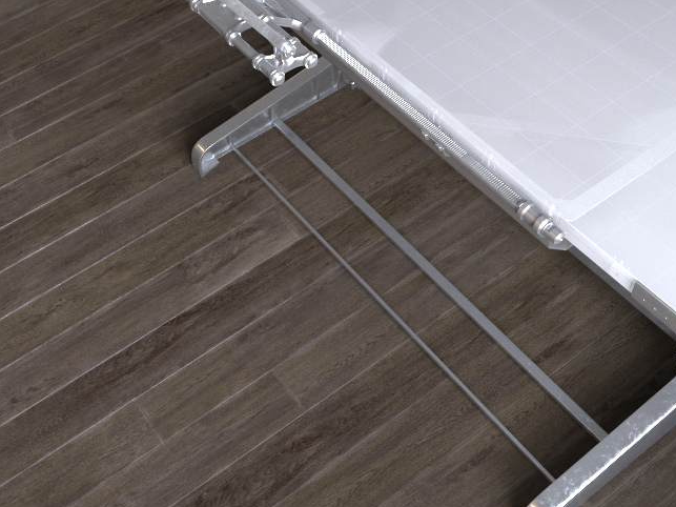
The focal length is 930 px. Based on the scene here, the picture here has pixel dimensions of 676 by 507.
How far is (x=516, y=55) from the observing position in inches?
43.6

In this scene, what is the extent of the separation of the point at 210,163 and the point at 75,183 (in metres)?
0.31

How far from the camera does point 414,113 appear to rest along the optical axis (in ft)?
3.48

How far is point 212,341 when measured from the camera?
71.3 inches

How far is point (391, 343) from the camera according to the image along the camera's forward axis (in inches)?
70.4

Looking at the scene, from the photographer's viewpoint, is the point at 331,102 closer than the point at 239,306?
No

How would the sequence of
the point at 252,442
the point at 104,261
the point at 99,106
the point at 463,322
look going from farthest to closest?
the point at 99,106 > the point at 104,261 > the point at 463,322 > the point at 252,442

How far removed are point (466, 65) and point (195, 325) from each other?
928 mm

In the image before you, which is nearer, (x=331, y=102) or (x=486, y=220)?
(x=486, y=220)

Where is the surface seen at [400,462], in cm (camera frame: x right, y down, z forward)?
(11, 36, 165)

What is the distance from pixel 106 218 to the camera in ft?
6.60

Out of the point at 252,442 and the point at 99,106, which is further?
the point at 99,106

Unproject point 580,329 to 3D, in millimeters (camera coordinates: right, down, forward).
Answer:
(457, 143, 1787)

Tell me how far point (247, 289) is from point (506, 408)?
55 cm

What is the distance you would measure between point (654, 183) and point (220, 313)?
1053mm

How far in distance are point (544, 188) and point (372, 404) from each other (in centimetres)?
82

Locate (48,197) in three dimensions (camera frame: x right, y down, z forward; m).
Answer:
(-0.65, -0.13, 2.05)

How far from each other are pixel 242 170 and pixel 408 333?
562 millimetres

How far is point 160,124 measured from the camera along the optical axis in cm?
217

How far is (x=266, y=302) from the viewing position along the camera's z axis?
186 cm

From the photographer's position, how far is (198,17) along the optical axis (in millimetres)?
2397

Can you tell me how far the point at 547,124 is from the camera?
1036 mm

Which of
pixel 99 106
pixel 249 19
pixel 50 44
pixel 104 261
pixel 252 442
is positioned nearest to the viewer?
pixel 249 19
